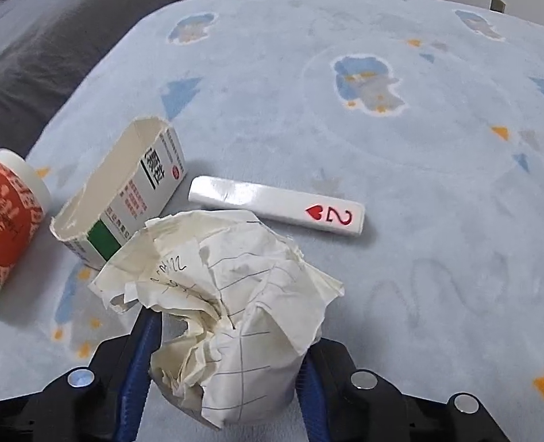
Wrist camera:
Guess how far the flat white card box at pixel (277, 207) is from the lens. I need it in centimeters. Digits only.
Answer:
17.2
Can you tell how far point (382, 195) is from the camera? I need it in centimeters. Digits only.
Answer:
18.7
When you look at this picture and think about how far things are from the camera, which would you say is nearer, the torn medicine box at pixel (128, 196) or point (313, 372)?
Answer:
point (313, 372)
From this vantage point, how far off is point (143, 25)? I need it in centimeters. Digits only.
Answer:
37.6
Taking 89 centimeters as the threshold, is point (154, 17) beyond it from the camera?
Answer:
no
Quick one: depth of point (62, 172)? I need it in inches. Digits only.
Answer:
8.7
